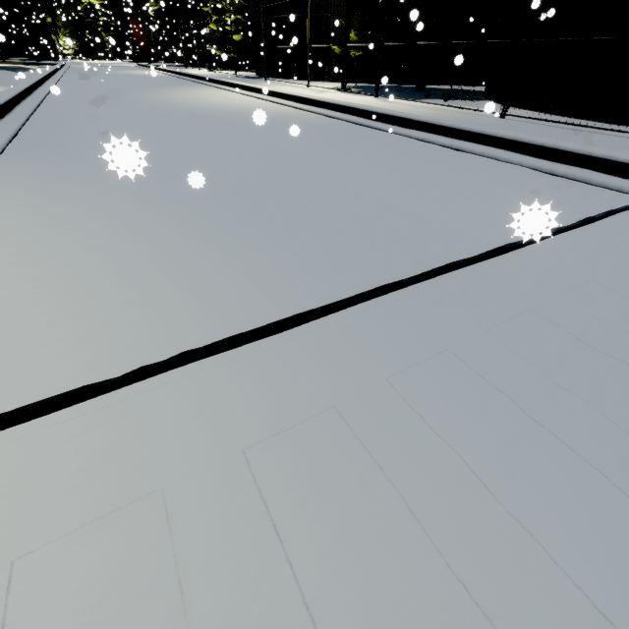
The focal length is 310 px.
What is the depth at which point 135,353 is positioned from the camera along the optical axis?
1571mm

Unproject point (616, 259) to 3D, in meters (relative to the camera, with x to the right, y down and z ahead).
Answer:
(2.33, -0.42, 2.42)

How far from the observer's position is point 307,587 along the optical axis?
880mm

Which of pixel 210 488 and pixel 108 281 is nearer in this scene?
pixel 210 488

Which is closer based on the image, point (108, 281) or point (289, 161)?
point (108, 281)

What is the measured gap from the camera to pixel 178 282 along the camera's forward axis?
207 centimetres

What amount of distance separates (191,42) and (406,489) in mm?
46656

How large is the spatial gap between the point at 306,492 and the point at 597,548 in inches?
36.1

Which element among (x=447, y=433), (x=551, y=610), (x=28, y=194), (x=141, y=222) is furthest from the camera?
(x=28, y=194)

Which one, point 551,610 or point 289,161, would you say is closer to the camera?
point 551,610

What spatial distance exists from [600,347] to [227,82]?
58.4ft

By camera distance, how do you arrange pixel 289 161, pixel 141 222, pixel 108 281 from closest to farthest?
pixel 108 281, pixel 141 222, pixel 289 161

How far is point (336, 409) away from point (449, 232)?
2.10 metres

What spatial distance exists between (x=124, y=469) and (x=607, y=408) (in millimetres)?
1983

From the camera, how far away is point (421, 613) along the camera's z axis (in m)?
0.85

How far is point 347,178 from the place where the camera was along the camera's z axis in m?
3.98

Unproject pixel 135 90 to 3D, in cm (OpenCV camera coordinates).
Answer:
(-732, -913, 1284)

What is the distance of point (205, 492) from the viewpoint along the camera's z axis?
1.07m

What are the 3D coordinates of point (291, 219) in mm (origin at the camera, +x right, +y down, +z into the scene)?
(-212, -872, 2891)

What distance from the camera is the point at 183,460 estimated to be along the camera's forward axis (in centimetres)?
115

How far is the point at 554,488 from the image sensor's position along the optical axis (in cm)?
111

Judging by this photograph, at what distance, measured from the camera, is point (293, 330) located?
1728 millimetres

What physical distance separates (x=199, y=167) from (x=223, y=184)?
0.82 meters
